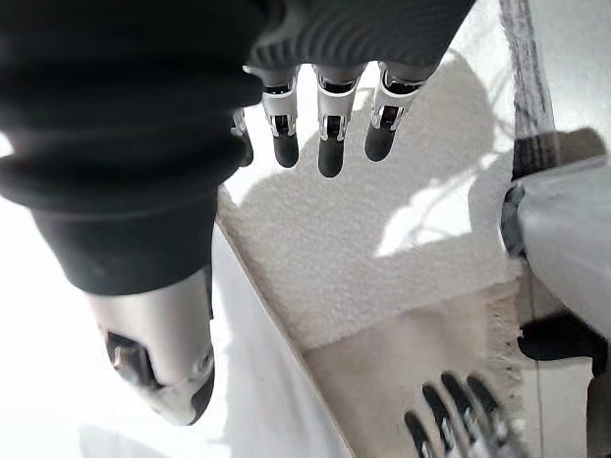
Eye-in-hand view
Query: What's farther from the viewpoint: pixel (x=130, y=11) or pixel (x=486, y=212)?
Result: pixel (x=486, y=212)
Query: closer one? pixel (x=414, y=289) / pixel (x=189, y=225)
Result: pixel (x=189, y=225)
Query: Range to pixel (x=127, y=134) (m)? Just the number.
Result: 0.061
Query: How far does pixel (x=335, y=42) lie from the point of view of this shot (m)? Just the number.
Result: 0.080
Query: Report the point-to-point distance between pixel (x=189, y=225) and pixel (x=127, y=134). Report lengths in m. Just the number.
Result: 0.025
